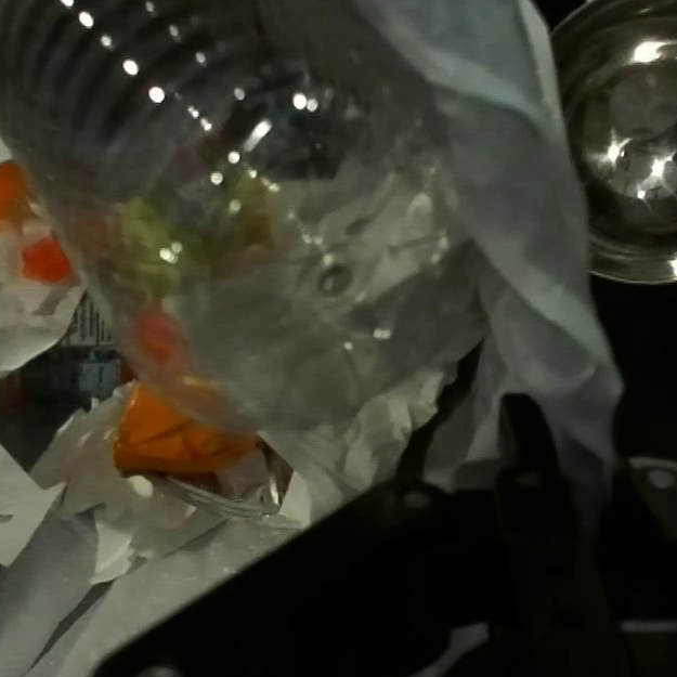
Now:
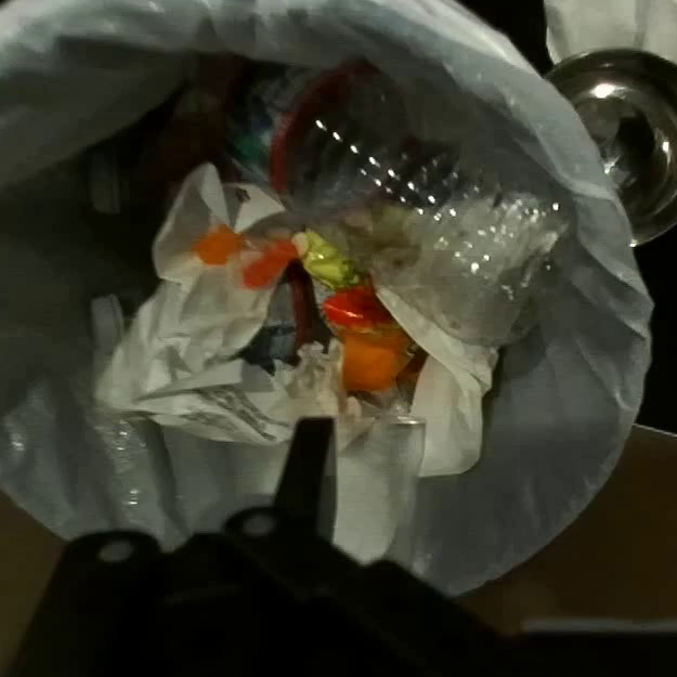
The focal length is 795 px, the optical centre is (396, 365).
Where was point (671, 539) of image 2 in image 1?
out of view
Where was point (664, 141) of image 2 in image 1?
out of view
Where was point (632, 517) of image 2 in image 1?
hidden
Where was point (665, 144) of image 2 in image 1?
out of view
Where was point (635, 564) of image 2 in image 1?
out of view
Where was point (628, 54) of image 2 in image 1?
out of view
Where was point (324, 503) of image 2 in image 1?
on the gripper
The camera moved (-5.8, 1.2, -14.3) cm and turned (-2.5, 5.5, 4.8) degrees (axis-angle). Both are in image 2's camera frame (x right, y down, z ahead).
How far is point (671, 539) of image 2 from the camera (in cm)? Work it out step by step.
In image 1: out of view, so can't triangulate
Depth ≈ 69.4 cm
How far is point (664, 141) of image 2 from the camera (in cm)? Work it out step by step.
In image 1: out of view, so can't triangulate
Depth ≈ 47.1 cm
